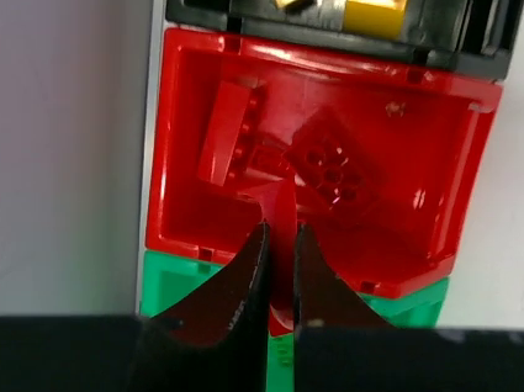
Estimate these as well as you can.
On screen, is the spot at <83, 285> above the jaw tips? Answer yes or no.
no
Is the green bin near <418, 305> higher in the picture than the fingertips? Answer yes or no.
no
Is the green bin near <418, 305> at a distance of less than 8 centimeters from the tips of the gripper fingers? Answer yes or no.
no
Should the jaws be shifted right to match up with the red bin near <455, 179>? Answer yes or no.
yes
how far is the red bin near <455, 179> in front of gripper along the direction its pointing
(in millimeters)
roughly 93 millimeters
